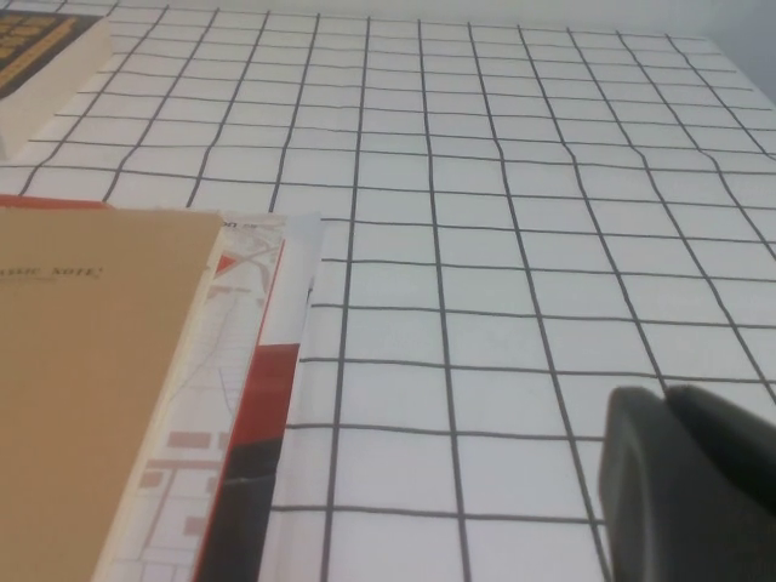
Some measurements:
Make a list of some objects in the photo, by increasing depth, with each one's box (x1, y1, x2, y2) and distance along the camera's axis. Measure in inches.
- thick book: [105, 212, 323, 582], 9.7 in
- brown notebook: [0, 210, 222, 582], 12.1 in
- thick book: [0, 10, 112, 159], 19.2 in

